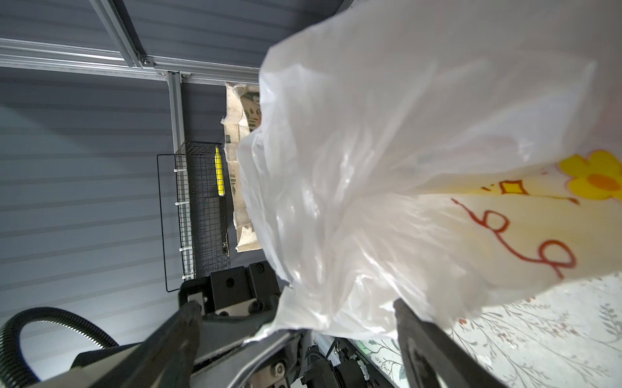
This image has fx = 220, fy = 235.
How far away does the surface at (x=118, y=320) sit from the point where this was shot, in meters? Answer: Close to 0.58 m.
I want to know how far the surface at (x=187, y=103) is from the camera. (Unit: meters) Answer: Its depth is about 0.66 m.
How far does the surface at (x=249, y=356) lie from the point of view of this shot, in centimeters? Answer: I'd estimate 10 cm.
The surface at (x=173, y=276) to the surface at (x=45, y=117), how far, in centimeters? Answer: About 49 cm apart.
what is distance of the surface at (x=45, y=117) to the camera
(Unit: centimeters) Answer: Estimated at 54 cm.
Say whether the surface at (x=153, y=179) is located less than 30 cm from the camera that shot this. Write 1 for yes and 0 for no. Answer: 0
